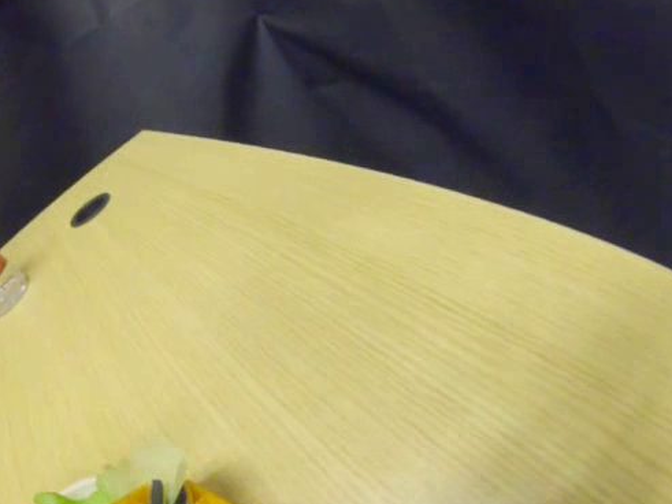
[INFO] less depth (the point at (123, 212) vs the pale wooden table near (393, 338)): the pale wooden table near (393, 338)
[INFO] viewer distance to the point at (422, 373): 17.9cm
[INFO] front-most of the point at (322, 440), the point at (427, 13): the point at (322, 440)
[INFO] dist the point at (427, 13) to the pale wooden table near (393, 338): 55.1cm
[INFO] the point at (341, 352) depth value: 20.1cm
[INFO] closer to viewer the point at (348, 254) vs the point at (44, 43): the point at (348, 254)
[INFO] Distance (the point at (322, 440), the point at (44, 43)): 80.1cm
